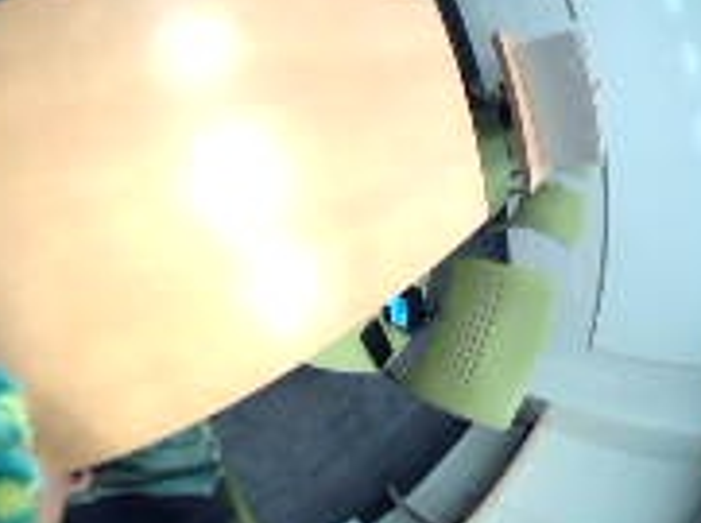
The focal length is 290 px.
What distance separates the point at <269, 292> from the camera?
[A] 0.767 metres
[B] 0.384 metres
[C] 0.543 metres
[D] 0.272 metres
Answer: [D] 0.272 metres
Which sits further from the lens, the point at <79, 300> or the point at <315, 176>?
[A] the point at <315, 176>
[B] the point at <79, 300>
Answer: [A] the point at <315, 176>
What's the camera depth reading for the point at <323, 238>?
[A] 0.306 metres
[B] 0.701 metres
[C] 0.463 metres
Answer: [A] 0.306 metres
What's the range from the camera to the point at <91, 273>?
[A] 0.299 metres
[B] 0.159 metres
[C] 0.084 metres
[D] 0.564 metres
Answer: [B] 0.159 metres
